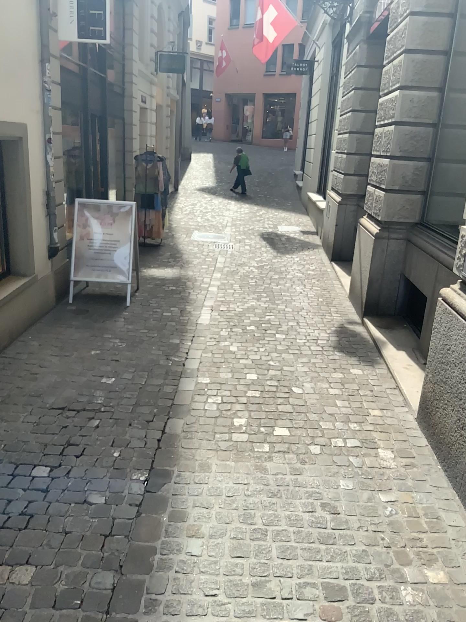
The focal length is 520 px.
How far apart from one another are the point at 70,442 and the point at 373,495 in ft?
5.58

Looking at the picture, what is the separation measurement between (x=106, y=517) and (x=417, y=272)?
356 cm

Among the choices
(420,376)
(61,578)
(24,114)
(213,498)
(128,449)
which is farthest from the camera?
(24,114)

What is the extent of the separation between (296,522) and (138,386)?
1710 millimetres

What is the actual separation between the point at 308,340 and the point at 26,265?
2.68 m

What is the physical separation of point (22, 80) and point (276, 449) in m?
3.73

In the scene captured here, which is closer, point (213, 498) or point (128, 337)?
point (213, 498)

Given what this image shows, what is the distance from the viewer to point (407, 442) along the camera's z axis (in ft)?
10.4

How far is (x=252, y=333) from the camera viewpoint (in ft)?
16.2

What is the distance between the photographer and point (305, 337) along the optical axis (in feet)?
16.3

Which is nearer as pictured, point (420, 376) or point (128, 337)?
point (420, 376)

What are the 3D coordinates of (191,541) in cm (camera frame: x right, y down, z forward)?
(-18, 104, 227)

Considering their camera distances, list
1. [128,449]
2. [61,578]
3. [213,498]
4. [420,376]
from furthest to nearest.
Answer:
[420,376]
[128,449]
[213,498]
[61,578]

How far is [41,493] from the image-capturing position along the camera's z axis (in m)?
2.53

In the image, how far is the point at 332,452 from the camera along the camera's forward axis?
303 centimetres

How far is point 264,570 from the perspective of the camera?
2.12 m

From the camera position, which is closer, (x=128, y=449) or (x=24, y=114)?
(x=128, y=449)

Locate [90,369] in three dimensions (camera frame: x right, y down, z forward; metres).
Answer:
(-1.09, 0.50, 3.98)

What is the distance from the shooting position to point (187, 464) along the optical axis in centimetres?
285

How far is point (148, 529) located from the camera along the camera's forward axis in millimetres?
2328

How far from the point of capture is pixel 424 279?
15.3ft

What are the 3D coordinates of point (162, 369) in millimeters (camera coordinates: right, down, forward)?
(-545, 510, 4059)

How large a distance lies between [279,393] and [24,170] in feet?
9.62
